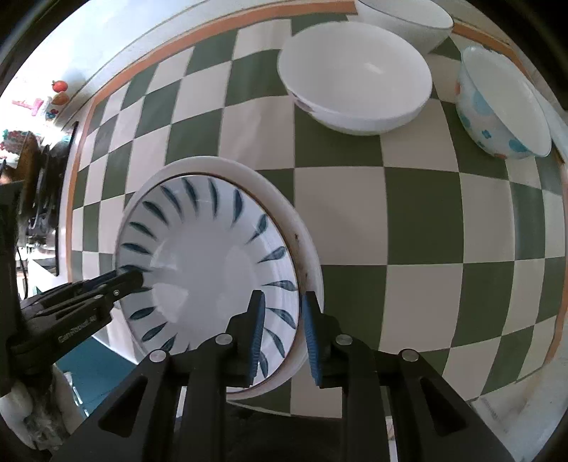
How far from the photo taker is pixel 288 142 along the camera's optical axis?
18.2cm

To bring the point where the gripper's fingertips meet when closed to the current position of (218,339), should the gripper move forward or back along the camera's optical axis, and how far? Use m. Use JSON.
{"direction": "back", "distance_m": 0.053}

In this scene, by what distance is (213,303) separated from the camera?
17.8cm

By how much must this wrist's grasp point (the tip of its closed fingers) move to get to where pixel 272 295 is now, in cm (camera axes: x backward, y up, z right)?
(-2.7, -0.3, -0.9)

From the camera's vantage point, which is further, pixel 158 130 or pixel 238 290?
pixel 158 130

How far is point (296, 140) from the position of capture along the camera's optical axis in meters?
0.180

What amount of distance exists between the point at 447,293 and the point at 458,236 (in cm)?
5.1

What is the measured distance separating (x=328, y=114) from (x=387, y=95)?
0.255 ft

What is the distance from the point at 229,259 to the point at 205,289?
3.7cm

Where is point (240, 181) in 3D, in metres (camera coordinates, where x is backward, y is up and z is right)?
(-0.133, 0.038, -0.027)

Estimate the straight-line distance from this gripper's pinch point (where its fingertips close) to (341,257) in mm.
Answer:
67

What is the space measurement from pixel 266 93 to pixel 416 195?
0.572 feet

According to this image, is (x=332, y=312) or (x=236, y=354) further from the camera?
(x=332, y=312)

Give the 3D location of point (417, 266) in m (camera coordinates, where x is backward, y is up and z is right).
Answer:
(-0.157, -0.020, 0.112)

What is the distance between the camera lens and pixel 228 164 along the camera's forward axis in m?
0.135

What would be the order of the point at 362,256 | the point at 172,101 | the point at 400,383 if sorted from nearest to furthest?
the point at 400,383
the point at 362,256
the point at 172,101

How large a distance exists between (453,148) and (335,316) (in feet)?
0.635

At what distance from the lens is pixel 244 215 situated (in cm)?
15.3

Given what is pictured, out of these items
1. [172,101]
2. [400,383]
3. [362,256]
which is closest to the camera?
[400,383]

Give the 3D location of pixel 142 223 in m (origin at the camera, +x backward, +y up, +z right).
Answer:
(-0.164, 0.016, -0.124)

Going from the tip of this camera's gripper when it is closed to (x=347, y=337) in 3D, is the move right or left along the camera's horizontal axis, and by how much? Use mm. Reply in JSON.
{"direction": "right", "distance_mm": 25}

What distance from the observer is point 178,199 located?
0.519ft

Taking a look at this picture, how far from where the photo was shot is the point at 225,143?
195 mm

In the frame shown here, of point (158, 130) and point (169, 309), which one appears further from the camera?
point (158, 130)

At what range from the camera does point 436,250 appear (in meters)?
0.153

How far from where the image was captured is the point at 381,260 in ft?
0.539

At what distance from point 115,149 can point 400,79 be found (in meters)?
0.378
